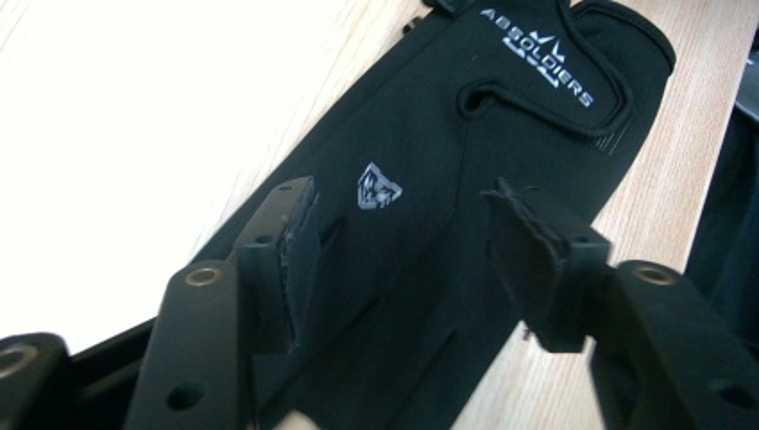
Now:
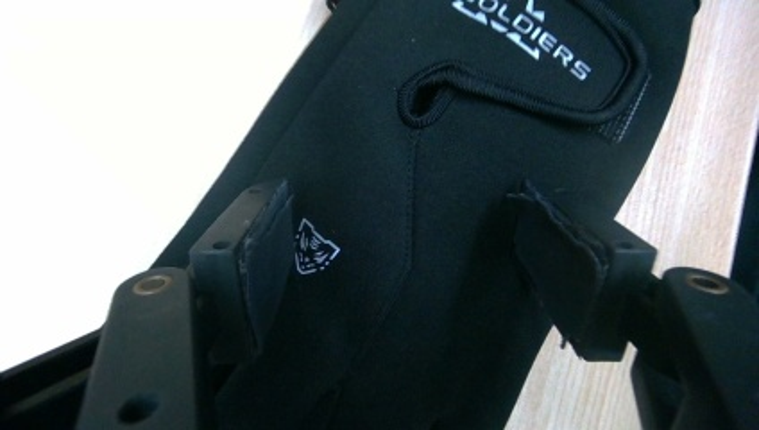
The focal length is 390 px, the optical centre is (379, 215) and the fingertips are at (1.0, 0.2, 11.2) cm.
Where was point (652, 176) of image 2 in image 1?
[630, 192]
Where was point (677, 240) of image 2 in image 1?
[644, 245]
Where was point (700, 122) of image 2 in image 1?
[670, 159]
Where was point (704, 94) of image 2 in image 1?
[675, 138]
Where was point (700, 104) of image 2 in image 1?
[671, 146]
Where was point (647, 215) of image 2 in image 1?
[623, 222]
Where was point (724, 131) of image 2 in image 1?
[687, 168]
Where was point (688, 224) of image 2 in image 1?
[653, 234]
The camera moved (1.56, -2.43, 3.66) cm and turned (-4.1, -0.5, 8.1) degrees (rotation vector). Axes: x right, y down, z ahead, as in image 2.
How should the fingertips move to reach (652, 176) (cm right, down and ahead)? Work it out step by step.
In image 1: (630, 192)
Lens distortion: small
Without the rotation = (630, 192) rotated by (4.1, 0.5, -8.1) degrees = (630, 128)
Disparity in y = 128 - 176 = -48 px
Pixels from centre = 128 - 215 = -87 px
Depth = (focal length · move down - pixels from centre · move ahead) / disparity = (390 · (-2.43) - (-87) · 3.66) / (-48) = (-947.7 - (-318.42)) / (-48) = -629.28 / (-48) = 13.1 cm
Right of the camera = (x - centre x) · depth / focal length = (652 - 379) · 13.1 / 390 = 9.2 cm
Down from the camera = (y - centre y) · depth / focal length = (176 - 215) · 13.1 / 390 = -1.3 cm
From the fingertips = (right, down, depth) - fingertips = (9.2, -1.3, 13.1) - (1.0, 0.2, 11.2) = (8.2, -1.5, 1.9) cm
Is that point where the fingertips would close? no
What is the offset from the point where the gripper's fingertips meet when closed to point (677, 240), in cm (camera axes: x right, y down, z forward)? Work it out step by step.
In image 1: (644, 245)
Lens distortion: small
Without the rotation = (644, 245) rotated by (4.1, 0.5, -8.1) degrees = (649, 179)
Disparity in y = 179 - 240 = -61 px
Pixels from centre = 179 - 215 = -36 px
Depth = (focal length · move down - pixels from centre · move ahead) / disparity = (390 · (-2.43) - (-36) · 3.66) / (-61) = (-947.7 - (-131.76)) / (-61) = -815.94 / (-61) = 13.4 cm
Right of the camera ≈ 10.4 cm
Down from the camera ≈ 0.9 cm
From the fingertips = (right, down, depth) - fingertips = (10.4, 0.9, 13.4) - (1.0, 0.2, 11.2) = (9.4, 0.7, 2.2) cm
Is that point where the fingertips would close? no
